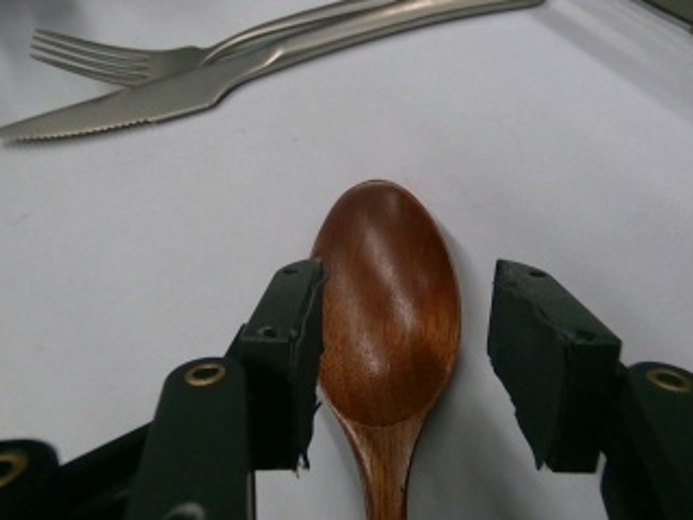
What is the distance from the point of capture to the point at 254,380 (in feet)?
0.227

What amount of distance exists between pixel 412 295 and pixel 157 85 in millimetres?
144

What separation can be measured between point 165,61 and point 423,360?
6.71 inches

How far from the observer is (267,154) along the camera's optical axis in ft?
0.557

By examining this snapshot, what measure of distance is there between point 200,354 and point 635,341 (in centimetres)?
11.8

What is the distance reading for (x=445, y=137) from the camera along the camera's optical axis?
158 mm

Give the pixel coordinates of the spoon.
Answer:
(390, 315)

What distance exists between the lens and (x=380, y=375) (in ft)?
0.367

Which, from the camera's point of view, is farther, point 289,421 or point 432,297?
point 432,297

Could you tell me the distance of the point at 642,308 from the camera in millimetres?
120

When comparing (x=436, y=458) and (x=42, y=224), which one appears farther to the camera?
(x=42, y=224)

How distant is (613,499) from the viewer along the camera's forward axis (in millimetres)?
63

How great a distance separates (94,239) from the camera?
0.168 metres

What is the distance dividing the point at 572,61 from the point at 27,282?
205mm

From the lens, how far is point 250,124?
17.9 cm

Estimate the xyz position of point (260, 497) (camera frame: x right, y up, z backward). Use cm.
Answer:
(-2.1, -5.9, -11.7)

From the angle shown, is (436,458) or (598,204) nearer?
(436,458)

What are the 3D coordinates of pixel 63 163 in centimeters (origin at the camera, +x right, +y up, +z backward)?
(-11.2, 3.8, -18.9)
